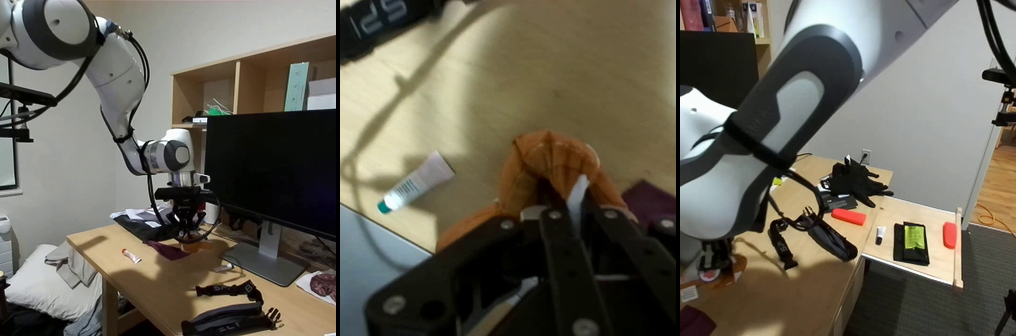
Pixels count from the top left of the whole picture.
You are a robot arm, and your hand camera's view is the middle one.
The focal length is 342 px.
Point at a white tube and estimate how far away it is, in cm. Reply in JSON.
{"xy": [420, 181], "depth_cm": 27.2}
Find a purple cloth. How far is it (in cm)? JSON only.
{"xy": [669, 205], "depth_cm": 26.0}
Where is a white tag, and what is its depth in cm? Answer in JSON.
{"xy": [576, 190], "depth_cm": 14.7}
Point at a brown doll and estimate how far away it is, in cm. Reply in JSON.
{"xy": [551, 157], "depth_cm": 15.8}
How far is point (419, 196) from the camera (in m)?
0.288
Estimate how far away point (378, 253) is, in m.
0.306
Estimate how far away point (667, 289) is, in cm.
8.3
